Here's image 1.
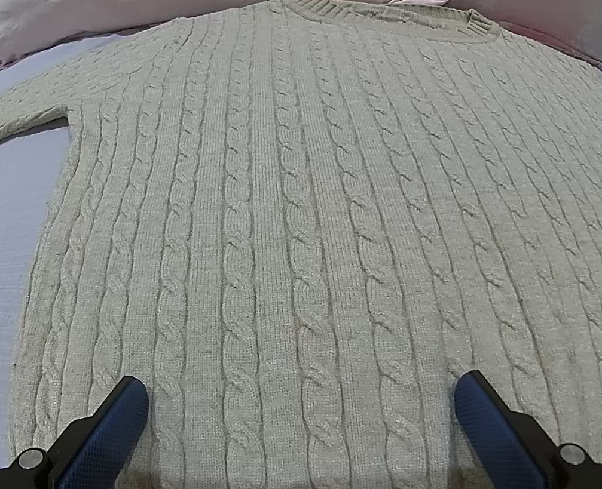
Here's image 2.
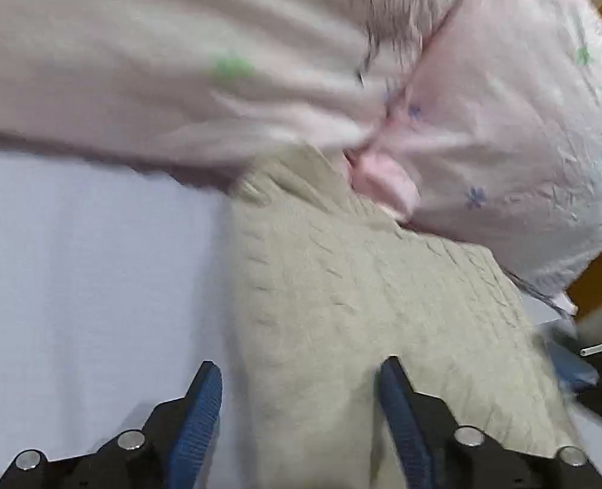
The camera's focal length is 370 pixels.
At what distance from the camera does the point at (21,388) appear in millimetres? 103 mm.
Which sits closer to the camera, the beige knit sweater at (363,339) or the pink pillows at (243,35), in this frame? The beige knit sweater.
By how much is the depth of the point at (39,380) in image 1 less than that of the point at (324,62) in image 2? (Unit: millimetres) 102 mm.
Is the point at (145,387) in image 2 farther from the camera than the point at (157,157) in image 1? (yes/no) No.
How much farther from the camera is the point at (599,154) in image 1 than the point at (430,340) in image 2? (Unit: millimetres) 28 mm.
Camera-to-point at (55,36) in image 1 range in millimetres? 301 mm.
